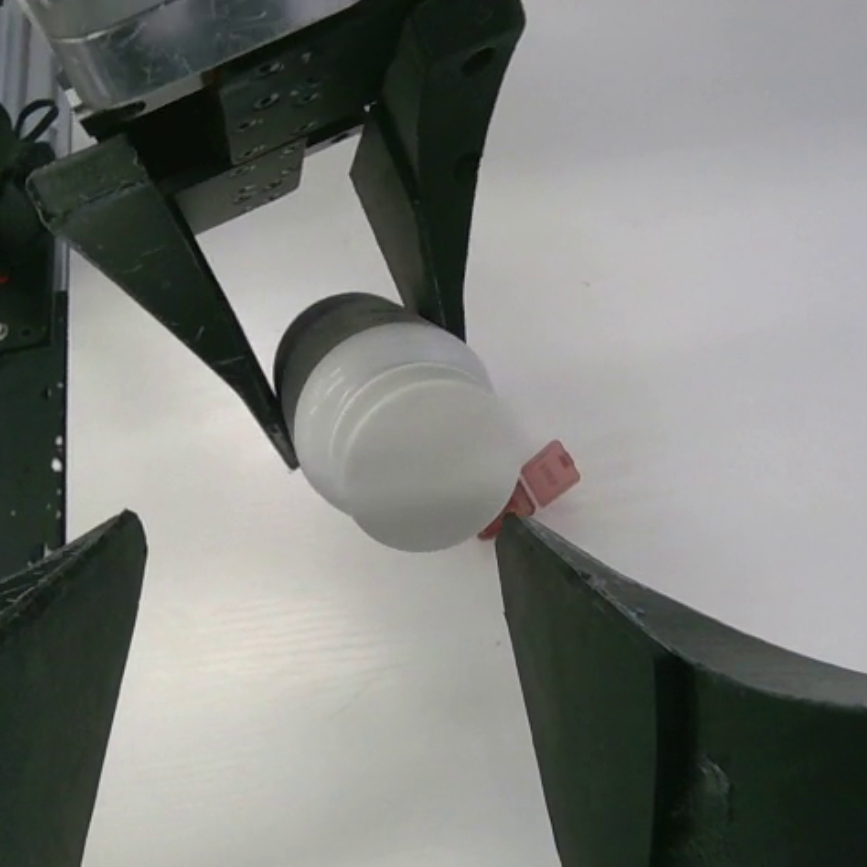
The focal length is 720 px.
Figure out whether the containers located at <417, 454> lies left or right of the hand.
Right.
